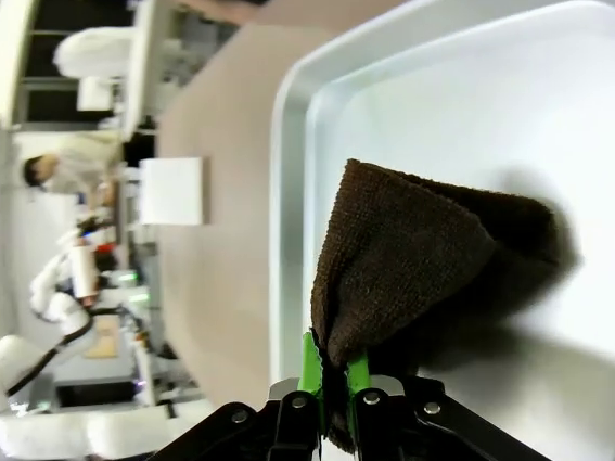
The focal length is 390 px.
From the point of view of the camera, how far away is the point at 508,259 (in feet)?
0.533

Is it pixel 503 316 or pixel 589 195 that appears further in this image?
pixel 503 316

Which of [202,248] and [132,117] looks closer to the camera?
[202,248]

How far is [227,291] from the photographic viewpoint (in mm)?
540

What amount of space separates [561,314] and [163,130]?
38.55 inches

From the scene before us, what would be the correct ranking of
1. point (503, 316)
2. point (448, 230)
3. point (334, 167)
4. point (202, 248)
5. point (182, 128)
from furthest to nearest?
point (182, 128), point (202, 248), point (334, 167), point (503, 316), point (448, 230)

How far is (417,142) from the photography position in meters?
0.229

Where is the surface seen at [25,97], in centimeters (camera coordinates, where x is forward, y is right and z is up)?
(446.1, -407.7, 193.9)

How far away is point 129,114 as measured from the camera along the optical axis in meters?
1.806

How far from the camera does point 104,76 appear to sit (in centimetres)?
330.1

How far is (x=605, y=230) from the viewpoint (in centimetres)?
13.2

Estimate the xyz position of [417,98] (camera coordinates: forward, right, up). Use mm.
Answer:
(227, 66, 81)

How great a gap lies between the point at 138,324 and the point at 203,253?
6.715 ft

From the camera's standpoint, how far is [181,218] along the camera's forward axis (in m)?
0.612

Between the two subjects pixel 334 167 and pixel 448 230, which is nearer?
pixel 448 230

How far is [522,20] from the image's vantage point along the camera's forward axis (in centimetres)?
15.7

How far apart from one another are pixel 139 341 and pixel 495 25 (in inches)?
100.77

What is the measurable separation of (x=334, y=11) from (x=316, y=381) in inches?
11.68

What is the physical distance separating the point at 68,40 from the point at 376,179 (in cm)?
387.6

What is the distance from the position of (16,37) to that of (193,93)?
557.9 cm

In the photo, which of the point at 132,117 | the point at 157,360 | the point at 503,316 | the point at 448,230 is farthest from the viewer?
the point at 157,360

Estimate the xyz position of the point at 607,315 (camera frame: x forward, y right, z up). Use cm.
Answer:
(13.0, 12.6, -3.5)

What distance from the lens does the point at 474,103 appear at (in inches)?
7.49
